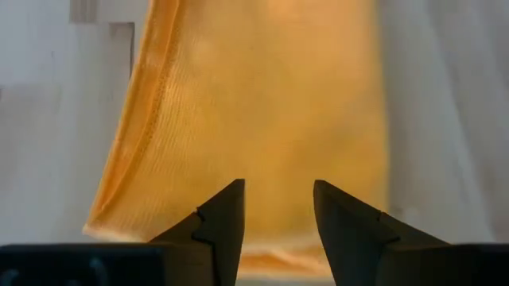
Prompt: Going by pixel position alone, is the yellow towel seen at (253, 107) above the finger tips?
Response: Yes.

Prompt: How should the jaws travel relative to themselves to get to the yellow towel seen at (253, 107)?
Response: 0.5 inches to the left / 0.9 inches up / 2.6 inches forward.

